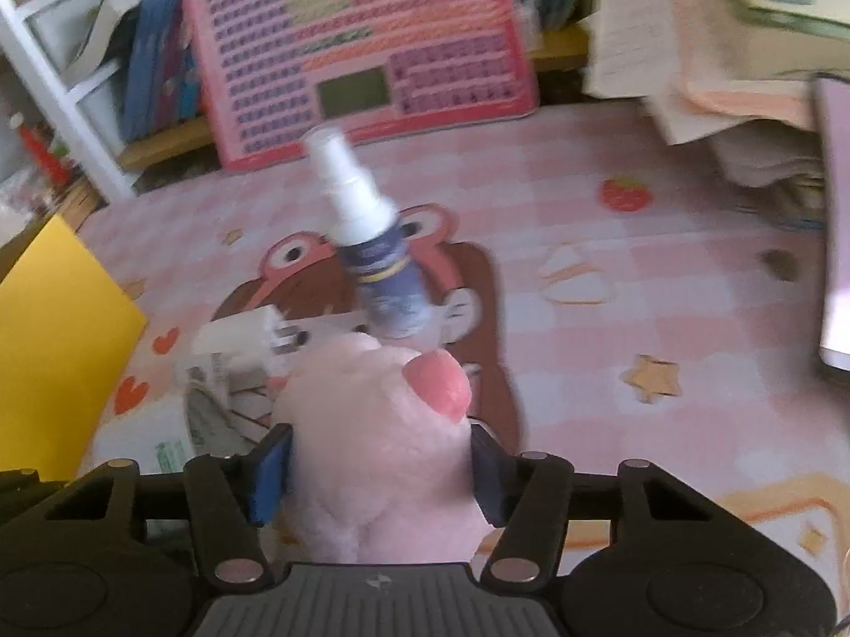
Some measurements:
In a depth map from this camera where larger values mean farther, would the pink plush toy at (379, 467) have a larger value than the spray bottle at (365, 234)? No.
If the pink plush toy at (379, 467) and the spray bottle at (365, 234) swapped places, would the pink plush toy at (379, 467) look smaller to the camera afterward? Yes.
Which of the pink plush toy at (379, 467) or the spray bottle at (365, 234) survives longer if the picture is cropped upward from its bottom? The spray bottle.
